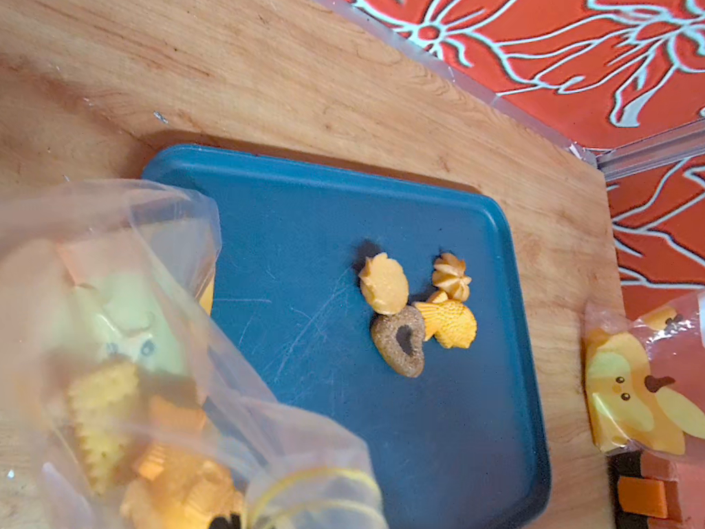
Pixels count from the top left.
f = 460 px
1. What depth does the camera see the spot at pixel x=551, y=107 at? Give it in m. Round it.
0.67m.
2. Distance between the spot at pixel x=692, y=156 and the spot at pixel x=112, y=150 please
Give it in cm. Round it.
82cm.
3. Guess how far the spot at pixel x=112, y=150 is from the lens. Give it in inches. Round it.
9in.
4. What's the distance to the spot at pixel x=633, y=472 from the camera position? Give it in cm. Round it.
58cm.
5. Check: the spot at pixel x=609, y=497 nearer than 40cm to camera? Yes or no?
No.
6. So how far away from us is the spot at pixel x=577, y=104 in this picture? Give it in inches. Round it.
26in.
